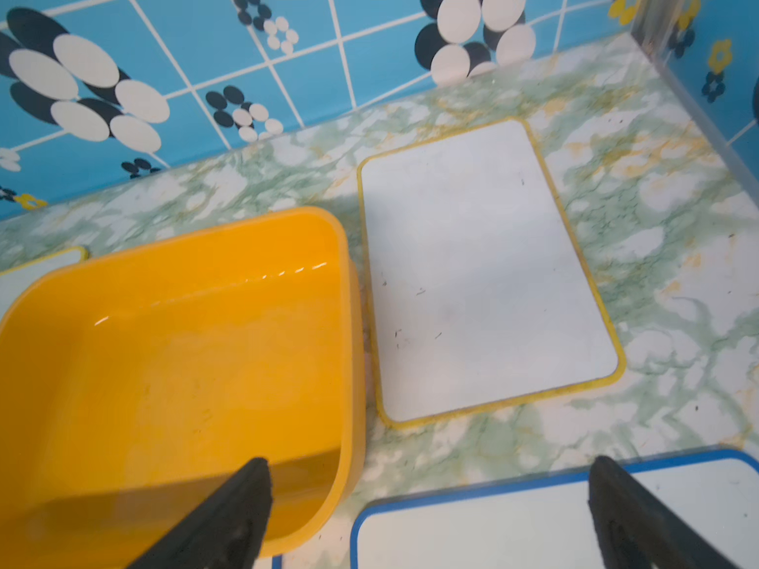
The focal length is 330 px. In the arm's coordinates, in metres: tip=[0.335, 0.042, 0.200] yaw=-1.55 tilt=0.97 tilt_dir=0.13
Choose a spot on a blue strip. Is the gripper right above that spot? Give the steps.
Blue strip: pixel (715, 455)
Spot straight below the gripper: (455, 480)
Error right in the image ≈ 0.184 m
Error up in the image ≈ 0.016 m
Image right, in the arm's axes = (cos(yaw), sin(yaw)) = (cos(-1.55), sin(-1.55)) = (0.021, -1.000)
Image up, in the arm's axes = (-sin(yaw), cos(yaw)) = (1.000, 0.021)
Move = error right · image right + error up · image up = 0.184 · (0.021, -1.000) + 0.016 · (1.000, 0.021) = (0.020, -0.184) m
New position = tip + move = (0.335, 0.042) + (0.020, -0.184) = (0.355, -0.142) m
Distance to move = √(0.020² + (-0.184)²) = 0.185 m
Lined up (within 0.02 m)? 0.185 ≥ 0.02, so no
